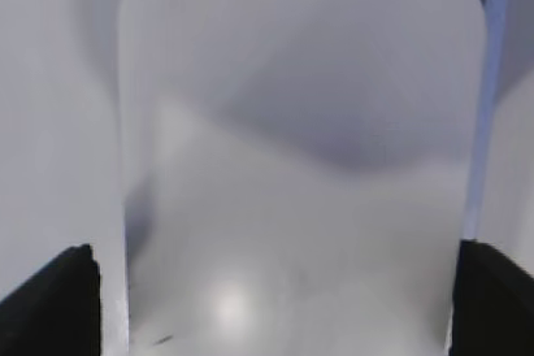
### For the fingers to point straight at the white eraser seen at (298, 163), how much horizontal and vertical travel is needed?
4 mm to the right and 25 mm up, then it's aligned.

